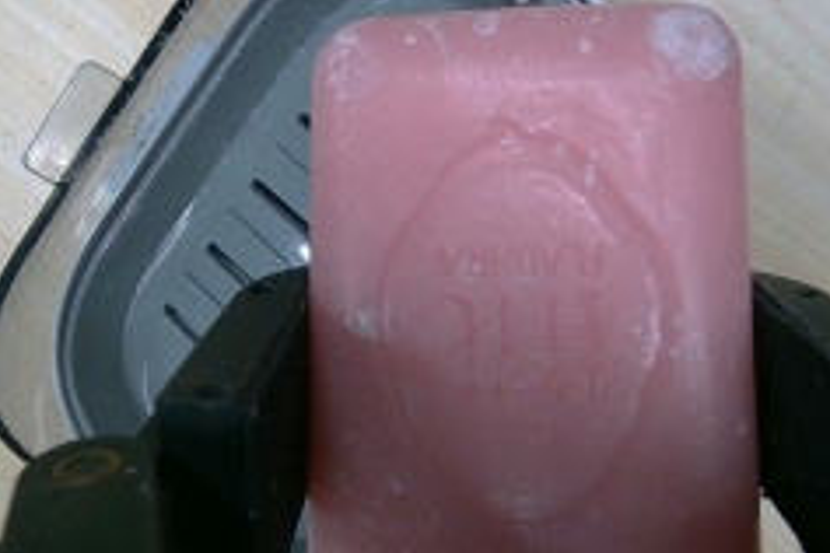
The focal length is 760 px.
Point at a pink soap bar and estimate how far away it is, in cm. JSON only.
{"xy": [534, 474], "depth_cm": 8.3}
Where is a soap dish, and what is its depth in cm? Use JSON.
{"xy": [166, 148], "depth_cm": 14.6}
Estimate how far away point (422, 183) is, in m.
0.083
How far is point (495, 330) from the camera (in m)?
0.082
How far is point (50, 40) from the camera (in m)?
0.179
